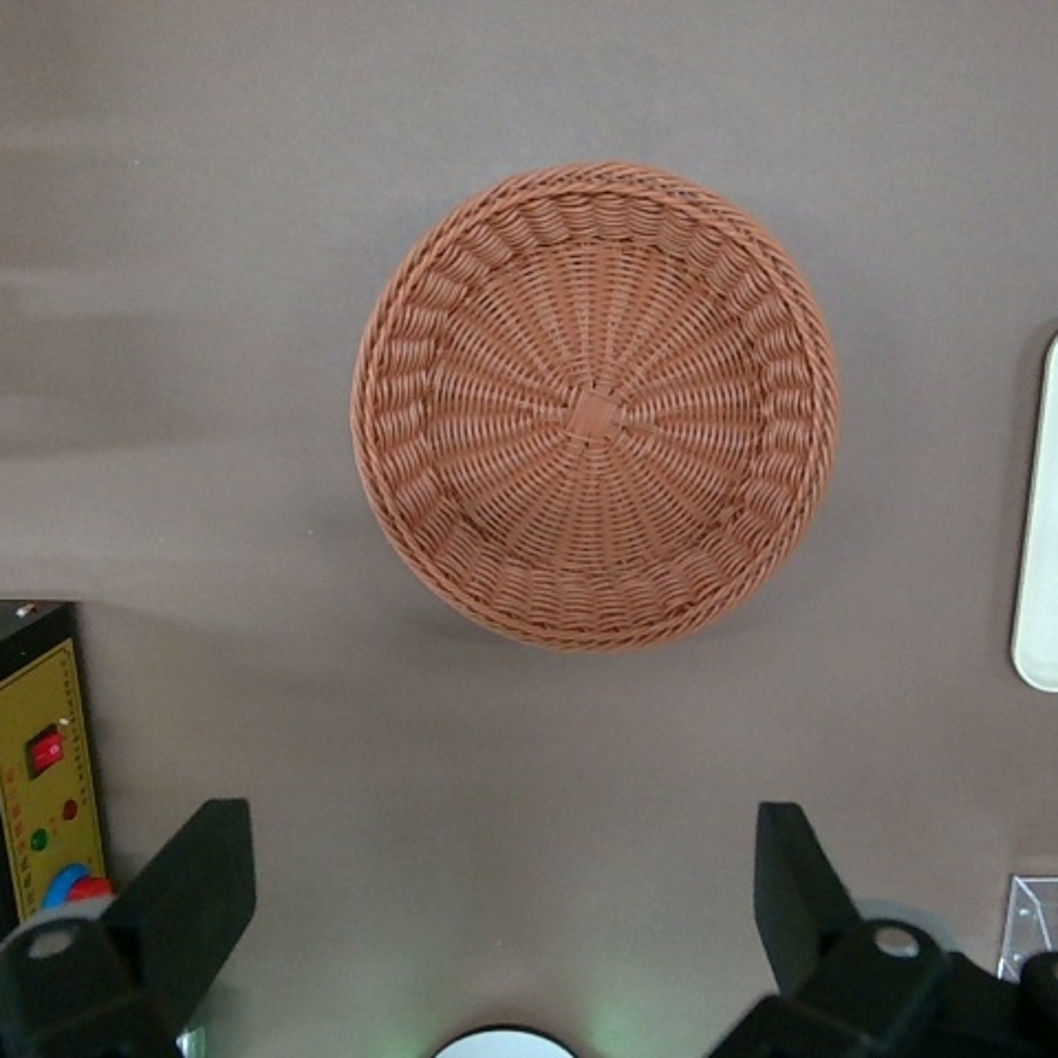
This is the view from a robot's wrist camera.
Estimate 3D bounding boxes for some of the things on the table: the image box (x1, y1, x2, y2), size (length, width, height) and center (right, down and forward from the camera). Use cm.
round wicker basket: [353, 163, 838, 650]; [28.2, 28.1, 5.9]; [4.2, -7.0, 54.0] cm

